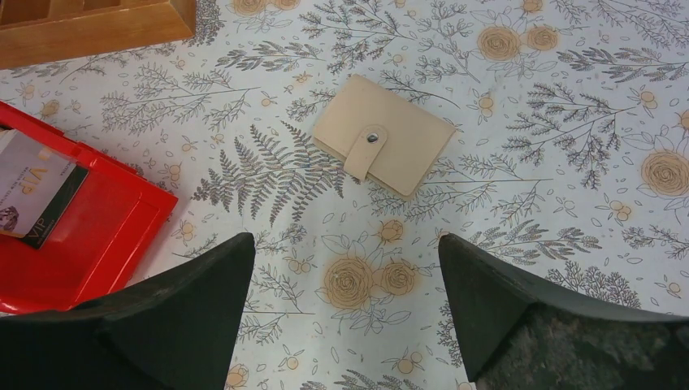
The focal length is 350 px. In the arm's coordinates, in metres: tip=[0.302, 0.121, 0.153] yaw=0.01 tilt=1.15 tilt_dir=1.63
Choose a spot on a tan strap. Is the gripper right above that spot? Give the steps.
Tan strap: pixel (365, 150)
Spot straight below the gripper: (367, 269)
Error right in the picture ≈ 0.001 m
Error up in the picture ≈ 0.098 m
Picture right, in the arm's axes = (cos(yaw), sin(yaw)) = (cos(0.01), sin(0.01)) = (1.000, 0.010)
Picture up, in the arm's axes = (-sin(yaw), cos(yaw)) = (-0.010, 1.000)
Move = error right · picture right + error up · picture up = 0.001 · (1.000, 0.010) + 0.098 · (-0.010, 1.000) = (0.000, 0.098) m
Goal = tip + move = (0.302, 0.121) + (0.000, 0.098) = (0.302, 0.219) m
Distance to move = √(0.000² + 0.098²) = 0.098 m
Lined up (within 0.02 m)? 0.098 ≥ 0.02, so no
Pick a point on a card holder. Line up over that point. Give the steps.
Card holder: pixel (381, 134)
Spot straight below the gripper: (367, 269)
Error right in the picture ≈ 0.015 m
Error up in the picture ≈ 0.112 m
Picture right, in the arm's axes = (cos(yaw), sin(yaw)) = (cos(0.01), sin(0.01)) = (1.000, 0.010)
Picture up, in the arm's axes = (-sin(yaw), cos(yaw)) = (-0.010, 1.000)
Move = error right · picture right + error up · picture up = 0.015 · (1.000, 0.010) + 0.112 · (-0.010, 1.000) = (0.014, 0.112) m
Goal = tip + move = (0.302, 0.121) + (0.014, 0.112) = (0.316, 0.233) m
Distance to move = √(0.014² + 0.112²) = 0.113 m
Lined up to begin with (within 0.02 m)? 0.113 ≥ 0.02, so no
